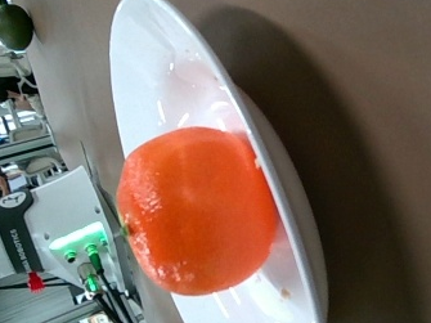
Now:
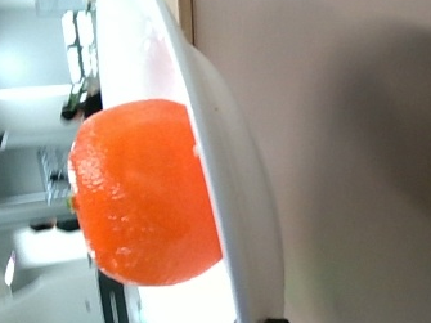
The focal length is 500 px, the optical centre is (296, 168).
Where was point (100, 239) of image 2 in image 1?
moved
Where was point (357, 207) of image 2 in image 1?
out of view
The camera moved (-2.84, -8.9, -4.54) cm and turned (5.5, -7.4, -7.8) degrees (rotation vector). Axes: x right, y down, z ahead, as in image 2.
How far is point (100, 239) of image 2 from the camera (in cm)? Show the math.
Match in image 1: it moved, so can't triangulate
Depth by eye ≈ 17.2 cm
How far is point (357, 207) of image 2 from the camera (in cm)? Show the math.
Match in image 1: out of view, so can't triangulate
Depth by eye ≈ 25.1 cm
